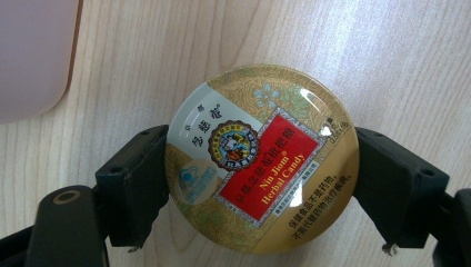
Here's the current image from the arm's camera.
How wide is the round gold candy tin seen at [262, 148] from the gripper's point of view in centimetres? 6.2 cm
Depth reading at the round gold candy tin seen at [262, 148] in centimetres? 7.4 cm
